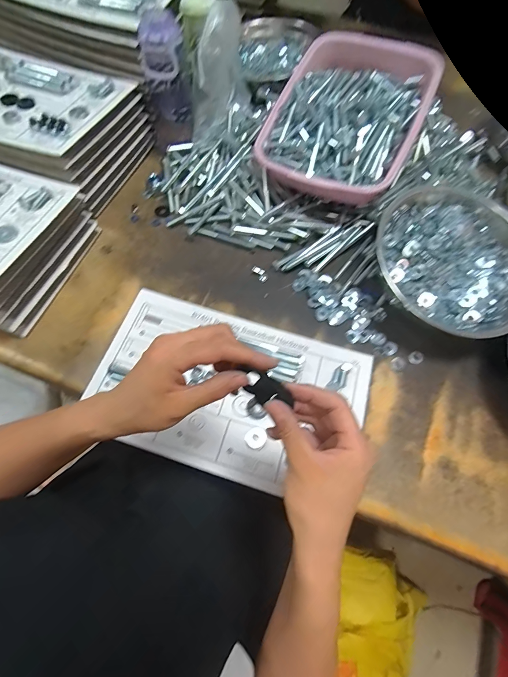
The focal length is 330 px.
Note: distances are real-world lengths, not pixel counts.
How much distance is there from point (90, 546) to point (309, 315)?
1.390ft

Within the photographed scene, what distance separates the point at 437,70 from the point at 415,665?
4.866 feet

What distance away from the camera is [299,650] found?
0.857 feet

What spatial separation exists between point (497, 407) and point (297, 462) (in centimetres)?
39.1

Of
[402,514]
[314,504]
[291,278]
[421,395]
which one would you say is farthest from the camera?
[291,278]

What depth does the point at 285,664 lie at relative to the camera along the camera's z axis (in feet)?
0.88

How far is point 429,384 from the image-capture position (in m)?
0.49

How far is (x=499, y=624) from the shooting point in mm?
911

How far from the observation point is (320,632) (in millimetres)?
248

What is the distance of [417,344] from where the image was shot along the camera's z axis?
508 millimetres

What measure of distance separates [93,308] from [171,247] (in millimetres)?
169

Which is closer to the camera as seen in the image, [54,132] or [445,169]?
[54,132]

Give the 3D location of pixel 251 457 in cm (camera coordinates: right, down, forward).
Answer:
(-0.3, 15.7, 43.0)

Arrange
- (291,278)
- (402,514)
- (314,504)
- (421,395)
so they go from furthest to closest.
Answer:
(291,278) → (421,395) → (402,514) → (314,504)

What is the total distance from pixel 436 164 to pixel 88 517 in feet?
2.41

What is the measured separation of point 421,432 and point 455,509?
9.9 cm

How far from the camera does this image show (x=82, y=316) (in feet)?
1.69

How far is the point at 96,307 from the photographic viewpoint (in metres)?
0.52

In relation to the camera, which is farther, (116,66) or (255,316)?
(116,66)

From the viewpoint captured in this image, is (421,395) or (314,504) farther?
(421,395)

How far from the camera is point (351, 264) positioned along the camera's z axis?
56.9 centimetres

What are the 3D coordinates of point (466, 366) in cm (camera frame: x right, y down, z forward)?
(32.4, 4.3, 49.7)

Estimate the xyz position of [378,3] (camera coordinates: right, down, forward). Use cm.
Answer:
(33.0, -89.0, 86.3)
